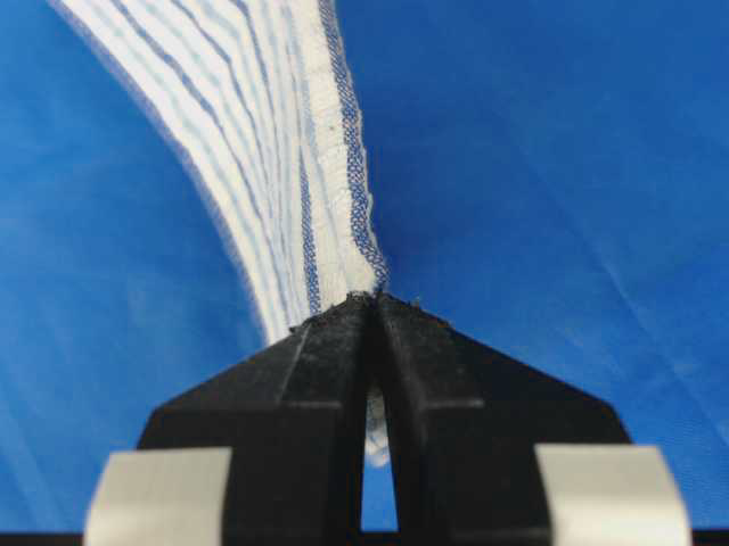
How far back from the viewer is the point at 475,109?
0.334m

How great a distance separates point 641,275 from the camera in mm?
319

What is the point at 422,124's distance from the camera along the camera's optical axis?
0.336 meters

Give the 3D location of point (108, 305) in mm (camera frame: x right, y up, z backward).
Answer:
(-102, -8, -302)

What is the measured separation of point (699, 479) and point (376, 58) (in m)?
0.230

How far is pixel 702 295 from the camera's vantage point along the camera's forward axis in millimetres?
318

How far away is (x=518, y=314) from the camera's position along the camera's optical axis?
0.318m

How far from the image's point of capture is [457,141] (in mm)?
333

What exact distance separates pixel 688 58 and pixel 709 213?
74mm

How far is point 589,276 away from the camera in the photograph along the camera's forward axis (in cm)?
32.0

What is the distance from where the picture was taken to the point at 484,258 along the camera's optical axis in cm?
32.2

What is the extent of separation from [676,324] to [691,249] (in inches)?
1.34

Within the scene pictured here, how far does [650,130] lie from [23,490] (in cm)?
30.5

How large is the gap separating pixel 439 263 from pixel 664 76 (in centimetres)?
13.5

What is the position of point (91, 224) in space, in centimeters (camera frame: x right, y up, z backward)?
(-11.1, 2.5, -30.7)

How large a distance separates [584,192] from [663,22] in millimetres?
93

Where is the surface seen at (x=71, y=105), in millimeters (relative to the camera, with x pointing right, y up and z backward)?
(-122, 77, -314)

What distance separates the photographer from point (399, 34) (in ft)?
1.125
